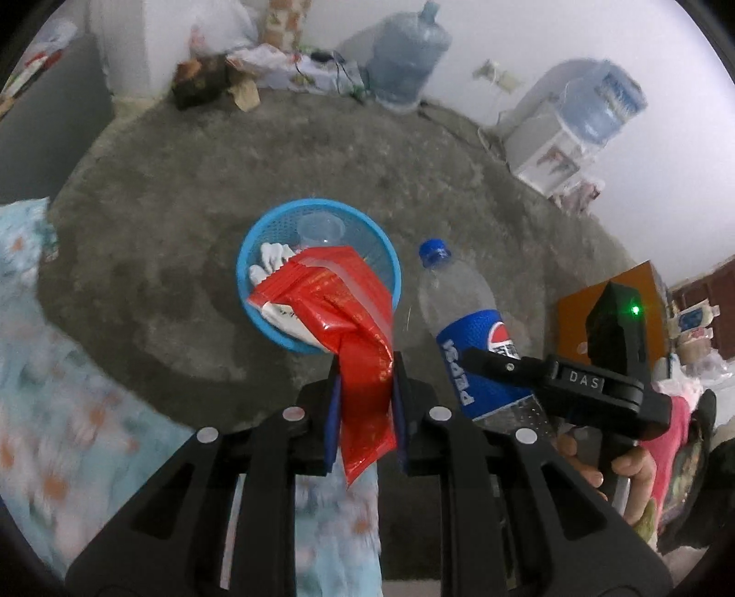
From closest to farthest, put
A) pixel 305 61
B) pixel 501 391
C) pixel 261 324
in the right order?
pixel 501 391 → pixel 261 324 → pixel 305 61

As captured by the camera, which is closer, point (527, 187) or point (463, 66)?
point (463, 66)

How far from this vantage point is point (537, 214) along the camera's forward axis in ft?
3.406

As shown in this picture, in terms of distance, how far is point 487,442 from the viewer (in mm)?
70

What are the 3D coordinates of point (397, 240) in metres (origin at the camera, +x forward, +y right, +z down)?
(0.738, 0.074, -0.140)

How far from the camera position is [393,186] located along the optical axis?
796mm

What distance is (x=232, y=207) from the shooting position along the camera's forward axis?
2.026 ft

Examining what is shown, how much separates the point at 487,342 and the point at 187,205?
0.712 metres

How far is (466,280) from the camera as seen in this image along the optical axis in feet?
0.707

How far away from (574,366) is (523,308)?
31.67 inches

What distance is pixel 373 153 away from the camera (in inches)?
32.12

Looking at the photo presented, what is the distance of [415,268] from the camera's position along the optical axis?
73.0 centimetres

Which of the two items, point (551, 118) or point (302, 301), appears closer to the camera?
point (302, 301)

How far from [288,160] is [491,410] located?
2.522 ft

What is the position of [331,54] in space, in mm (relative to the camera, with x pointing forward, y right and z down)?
(809, -148, -935)

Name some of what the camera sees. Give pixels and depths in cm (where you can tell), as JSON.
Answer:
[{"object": "blue mesh basket", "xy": [388, 257]}, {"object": "orange box", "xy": [570, 328], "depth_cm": 81.7}, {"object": "white dispenser", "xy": [551, 147], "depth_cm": 86.0}, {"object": "clear plastic cup", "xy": [322, 230]}, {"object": "red plastic wrapper", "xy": [354, 322], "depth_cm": 11.0}, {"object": "bottle", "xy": [464, 322], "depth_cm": 20.0}]

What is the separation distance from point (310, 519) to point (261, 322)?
0.263m

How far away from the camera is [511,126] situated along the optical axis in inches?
41.70
